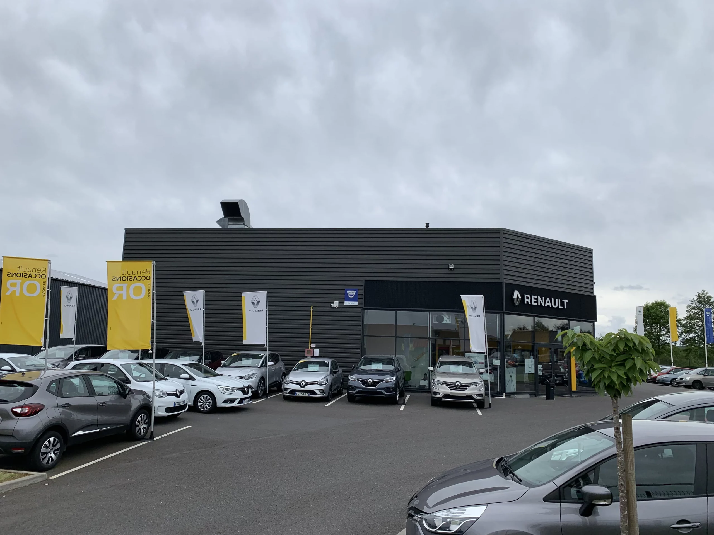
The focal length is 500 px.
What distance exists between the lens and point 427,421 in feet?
43.4

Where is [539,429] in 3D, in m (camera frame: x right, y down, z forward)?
(4.42, 3.93, 12.12)

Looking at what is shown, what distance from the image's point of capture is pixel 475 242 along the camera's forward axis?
22.3m

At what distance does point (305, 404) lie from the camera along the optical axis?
16188mm

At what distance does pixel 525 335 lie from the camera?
72.9ft

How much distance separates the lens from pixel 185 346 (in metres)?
23.1

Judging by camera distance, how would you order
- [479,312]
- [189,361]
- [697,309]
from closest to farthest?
1. [189,361]
2. [479,312]
3. [697,309]

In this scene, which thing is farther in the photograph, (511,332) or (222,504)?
(511,332)

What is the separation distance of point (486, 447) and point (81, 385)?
7439 mm

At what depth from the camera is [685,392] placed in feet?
22.4

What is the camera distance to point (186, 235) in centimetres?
2406

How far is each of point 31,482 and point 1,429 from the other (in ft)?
2.93

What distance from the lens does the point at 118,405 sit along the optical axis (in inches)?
361

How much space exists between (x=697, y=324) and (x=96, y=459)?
69.1 meters

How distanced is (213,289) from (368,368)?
9.52 m

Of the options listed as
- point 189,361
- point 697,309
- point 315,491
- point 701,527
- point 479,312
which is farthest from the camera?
point 697,309

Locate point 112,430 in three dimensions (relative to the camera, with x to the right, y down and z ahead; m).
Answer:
(-4.37, 2.91, 8.95)

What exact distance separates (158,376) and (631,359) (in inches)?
468

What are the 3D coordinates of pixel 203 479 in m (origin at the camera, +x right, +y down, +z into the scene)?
(-2.19, 3.02, 7.12)

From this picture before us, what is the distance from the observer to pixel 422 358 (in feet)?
70.9

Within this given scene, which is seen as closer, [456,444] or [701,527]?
[701,527]

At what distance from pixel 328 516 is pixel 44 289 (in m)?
9.24

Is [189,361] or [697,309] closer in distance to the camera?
[189,361]
